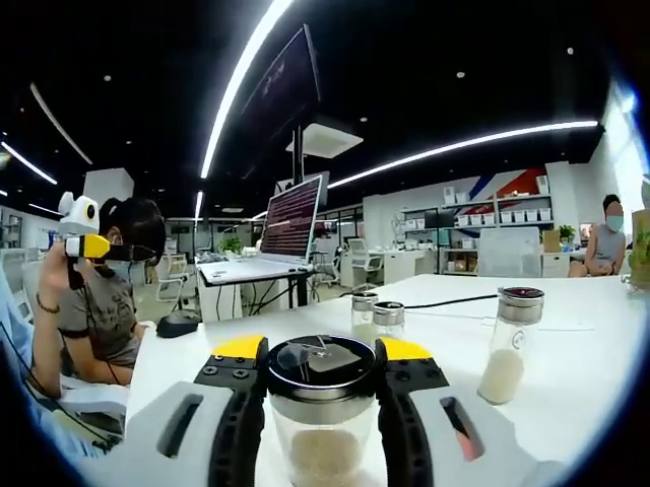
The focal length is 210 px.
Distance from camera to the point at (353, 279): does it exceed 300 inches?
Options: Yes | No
No
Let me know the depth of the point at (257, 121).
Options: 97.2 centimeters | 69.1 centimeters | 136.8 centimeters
69.1 centimeters
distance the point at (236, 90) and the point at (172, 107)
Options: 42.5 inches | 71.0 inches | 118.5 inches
42.5 inches
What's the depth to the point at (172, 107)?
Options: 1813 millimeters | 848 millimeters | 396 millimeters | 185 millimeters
1813 millimeters
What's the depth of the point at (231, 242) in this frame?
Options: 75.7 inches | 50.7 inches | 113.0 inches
113.0 inches
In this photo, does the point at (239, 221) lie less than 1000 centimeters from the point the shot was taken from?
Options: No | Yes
Yes
